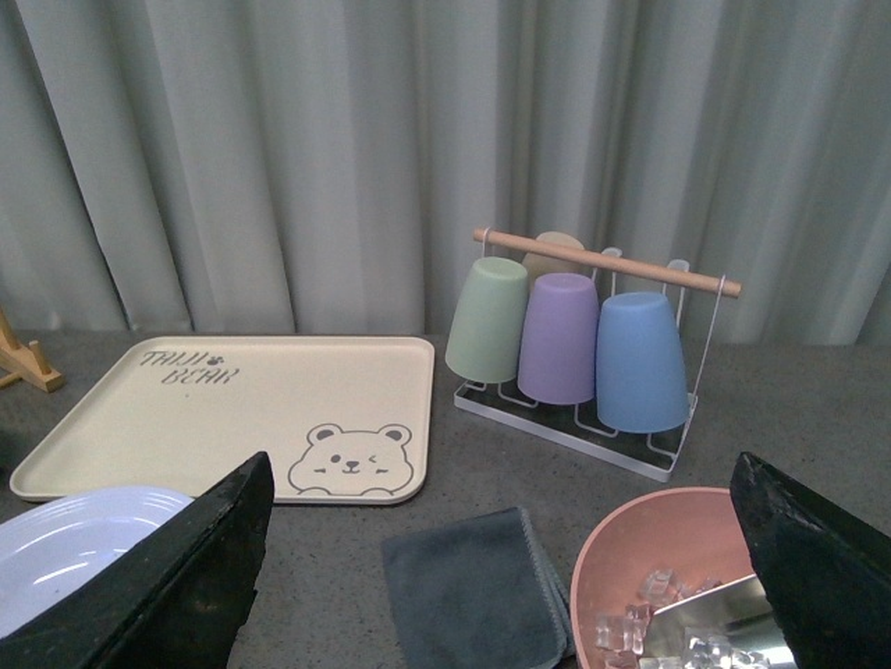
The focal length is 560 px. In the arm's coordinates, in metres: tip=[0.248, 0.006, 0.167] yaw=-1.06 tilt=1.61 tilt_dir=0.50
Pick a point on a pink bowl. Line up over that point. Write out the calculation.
Pink bowl: pixel (656, 537)
Going straight down, the gripper lands: below the picture
Error right in the picture ~ 0.128 m
Error up in the picture ~ 0.191 m
Picture right, in the arm's axes = (cos(yaw), sin(yaw)) = (cos(-1.06), sin(-1.06)) = (0.489, -0.872)
Picture up, in the arm's axes = (-sin(yaw), cos(yaw)) = (0.872, 0.489)
Move = error right * picture right + error up * picture up = 0.128 * (0.489, -0.872) + 0.191 * (0.872, 0.489) = (0.229, -0.018) m
New position = tip + move = (0.248, 0.006) + (0.229, -0.018) = (0.477, -0.012) m
Distance to move = sqrt(0.229**2 + (-0.018)**2) = 0.230 m
Lined up before the move (within 0.02 m)? 0.230 >= 0.02, so no
